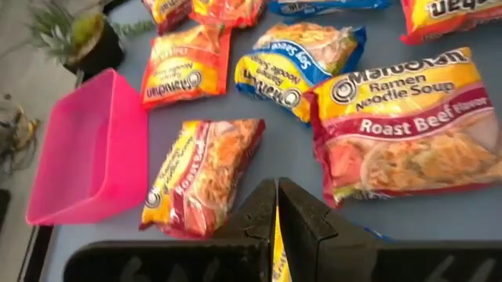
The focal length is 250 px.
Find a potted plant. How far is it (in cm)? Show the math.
Pixel: (77, 39)
Endpoints: (67, 68), (81, 16)
Size in pixels = √((81 - 67)² + (68 - 16)²) = 54 px
Real size ≈ 9.0 cm
Depth = focal length × real size / size in pixels = 250 × 9.0 / 54 = 41.7 cm
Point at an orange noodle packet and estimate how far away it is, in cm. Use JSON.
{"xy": [187, 66], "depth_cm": 31.7}
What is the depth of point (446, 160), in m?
0.16
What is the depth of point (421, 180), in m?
0.17
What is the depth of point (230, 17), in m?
0.35
